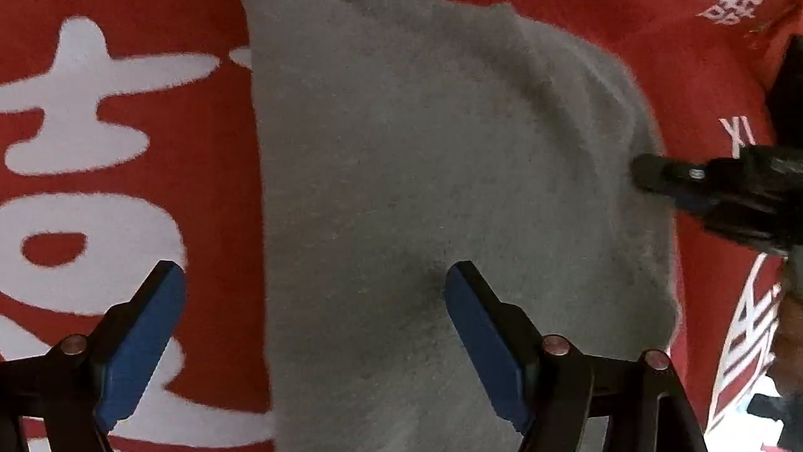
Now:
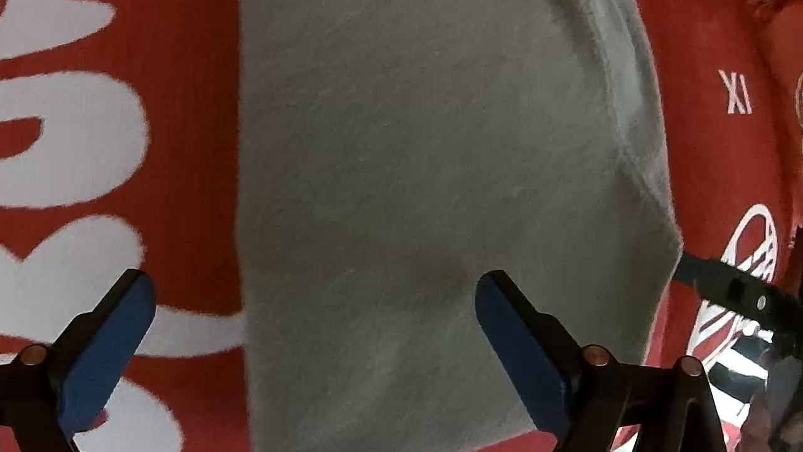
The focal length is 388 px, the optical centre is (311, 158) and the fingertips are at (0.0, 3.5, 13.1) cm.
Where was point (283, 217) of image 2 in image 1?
[303, 317]
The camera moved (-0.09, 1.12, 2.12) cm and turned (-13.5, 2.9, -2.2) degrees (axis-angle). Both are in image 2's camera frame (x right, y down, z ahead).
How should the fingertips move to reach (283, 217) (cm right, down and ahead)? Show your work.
Match in image 1: (303, 317)
Lens distortion: too large to triangulate
Depth by eye ≈ 10.2 cm
Right of the camera = (x - centre x) × depth / focal length = (283 - 311) × 10.2 / 388 = -0.7 cm
Down from the camera = (y - centre y) × depth / focal length = (217 - 158) × 10.2 / 388 = 1.6 cm
Offset = (right, down, depth) - fingertips = (-0.7, 1.6, 10.2) - (0.0, 3.5, 13.1) = (-0.7, -1.9, -2.9) cm
Would closing now pinch that exact spot? no
